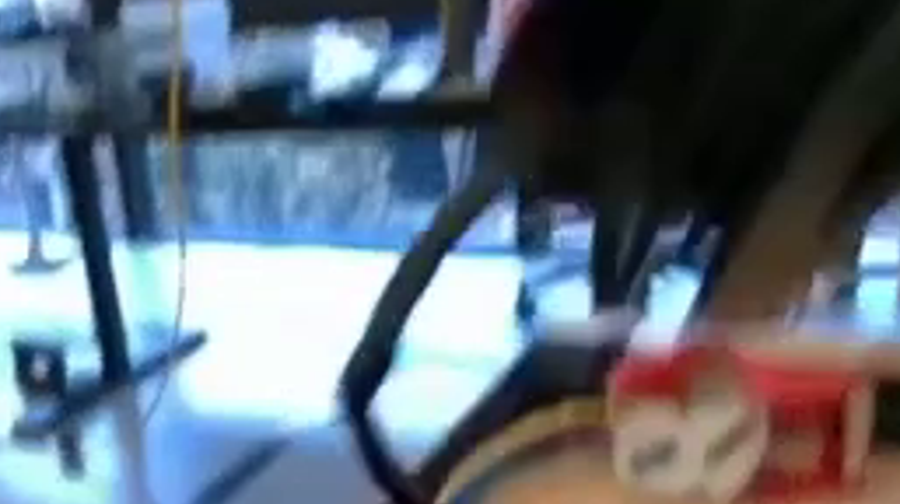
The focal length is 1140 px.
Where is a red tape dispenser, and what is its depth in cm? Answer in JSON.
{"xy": [737, 425], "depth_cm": 59.7}
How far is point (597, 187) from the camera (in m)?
0.157
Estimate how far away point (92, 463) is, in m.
2.780
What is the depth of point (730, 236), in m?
0.153
